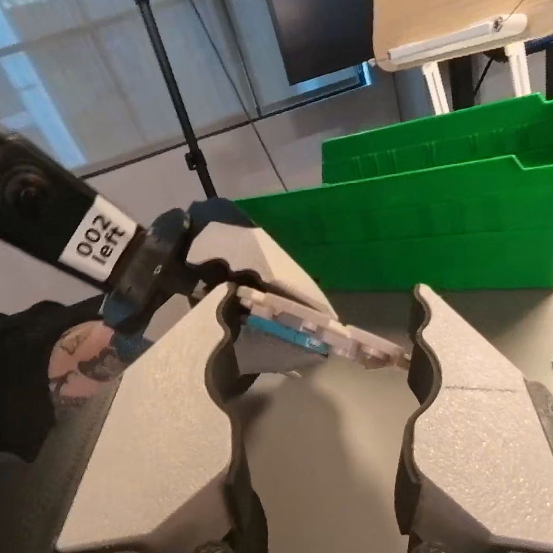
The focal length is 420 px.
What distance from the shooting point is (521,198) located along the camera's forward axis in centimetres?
26.4

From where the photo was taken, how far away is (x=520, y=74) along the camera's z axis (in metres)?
0.47

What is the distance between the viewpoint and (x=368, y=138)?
50.5cm

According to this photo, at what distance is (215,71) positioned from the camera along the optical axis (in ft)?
9.00

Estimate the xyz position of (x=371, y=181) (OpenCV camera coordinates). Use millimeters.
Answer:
(72, -66, 311)

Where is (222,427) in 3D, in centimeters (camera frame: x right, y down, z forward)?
(-1.0, 2.9, 8.0)

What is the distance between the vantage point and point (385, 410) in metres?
0.24

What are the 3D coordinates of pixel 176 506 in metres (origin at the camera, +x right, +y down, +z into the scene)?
(-0.015, 0.037, 0.065)

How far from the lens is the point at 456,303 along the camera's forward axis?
31.2 centimetres

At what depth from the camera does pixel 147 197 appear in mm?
2843

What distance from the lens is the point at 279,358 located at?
14.6 cm

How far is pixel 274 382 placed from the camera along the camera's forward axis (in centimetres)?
30.3
